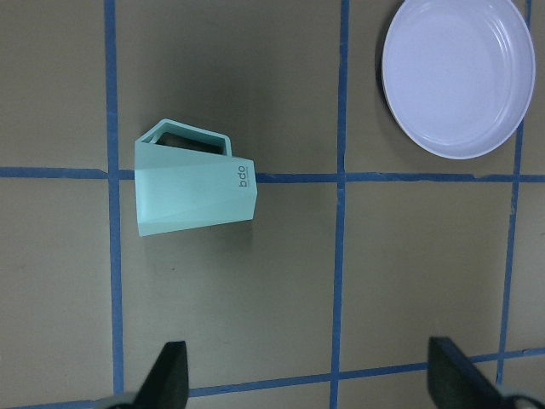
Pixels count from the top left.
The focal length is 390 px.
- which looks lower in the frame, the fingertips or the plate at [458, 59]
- the fingertips
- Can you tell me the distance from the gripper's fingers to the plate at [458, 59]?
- 0.431 meters
